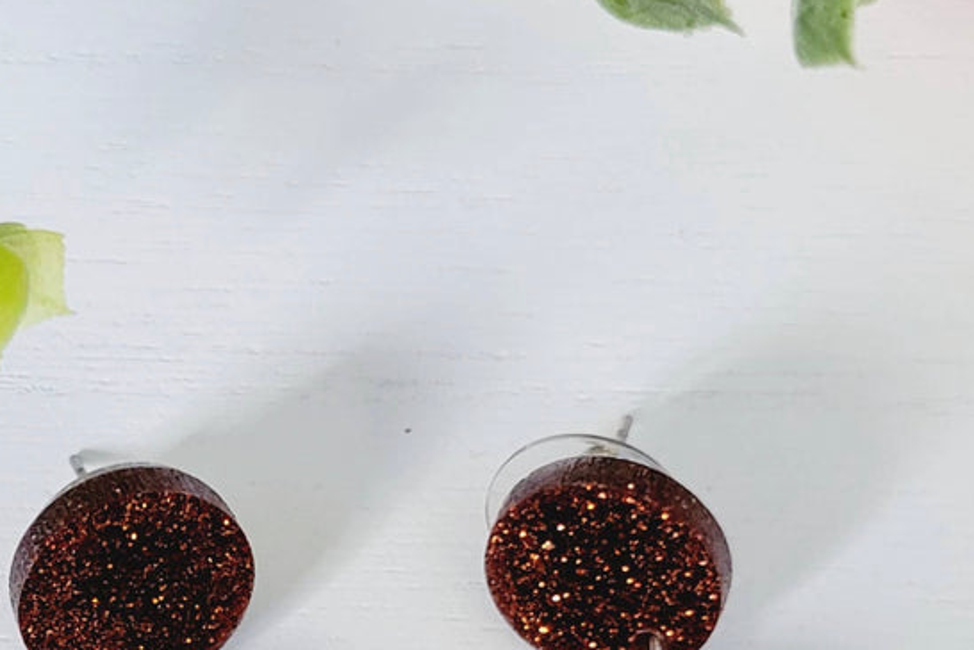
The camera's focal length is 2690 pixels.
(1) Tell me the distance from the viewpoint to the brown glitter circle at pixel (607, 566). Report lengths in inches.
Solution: 5.7 inches.
